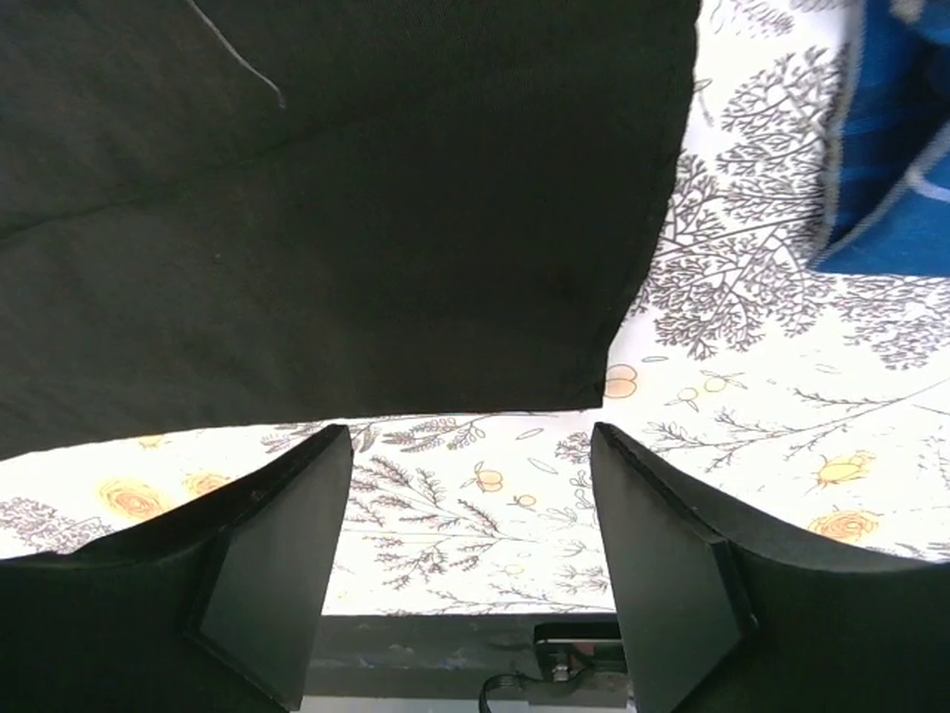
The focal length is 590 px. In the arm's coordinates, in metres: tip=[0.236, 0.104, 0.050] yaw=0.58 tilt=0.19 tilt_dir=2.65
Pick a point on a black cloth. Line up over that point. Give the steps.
Black cloth: pixel (423, 238)
Spot straight below the gripper: (483, 343)
Offset right in the picture ≈ -0.016 m
Offset up in the picture ≈ 0.036 m
Picture right, in the arm's axes = (cos(yaw), sin(yaw)) = (cos(0.58), sin(0.58)) = (0.836, 0.548)
Picture up, in the arm's axes = (-sin(yaw), cos(yaw)) = (-0.548, 0.836)
Move = offset right * picture right + offset up * picture up = -0.016 * (0.836, 0.548) + 0.036 * (-0.548, 0.836) = (-0.033, 0.021) m
Target = tip + move = (0.236, 0.104) + (-0.033, 0.021) = (0.203, 0.125) m
Length of the move = sqrt((-0.033)^2 + 0.021^2) = 0.039 m
Lined up before moving (within 0.02 m)? 0.039 >= 0.02, so no
